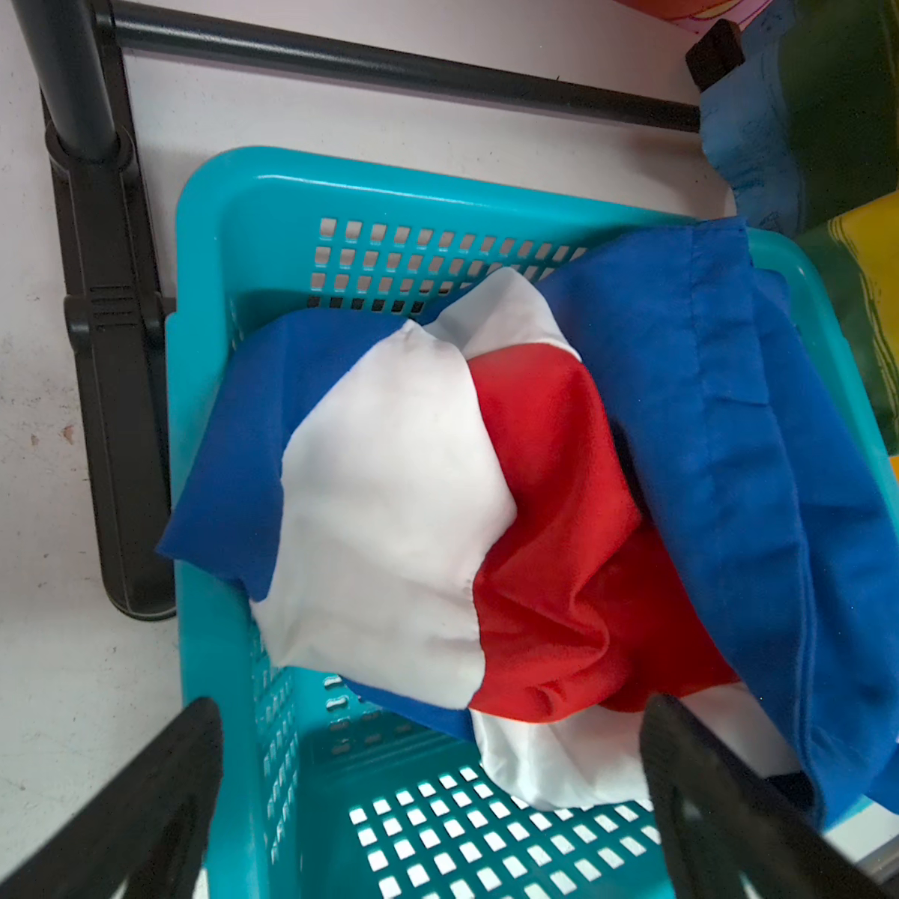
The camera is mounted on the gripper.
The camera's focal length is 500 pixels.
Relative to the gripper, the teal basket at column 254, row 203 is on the left.
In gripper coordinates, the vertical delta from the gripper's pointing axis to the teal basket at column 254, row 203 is 7.8 cm up.
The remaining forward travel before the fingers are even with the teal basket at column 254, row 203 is 13.8 cm.
